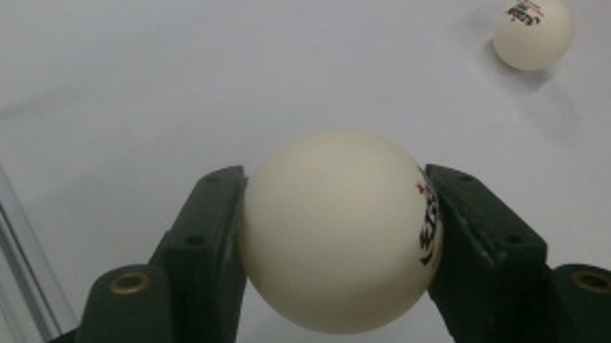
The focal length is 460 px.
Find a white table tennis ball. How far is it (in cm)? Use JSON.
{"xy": [535, 26], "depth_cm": 23.4}
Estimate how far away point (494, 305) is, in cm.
7.0
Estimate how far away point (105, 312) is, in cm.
6.2
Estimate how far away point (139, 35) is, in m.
0.222
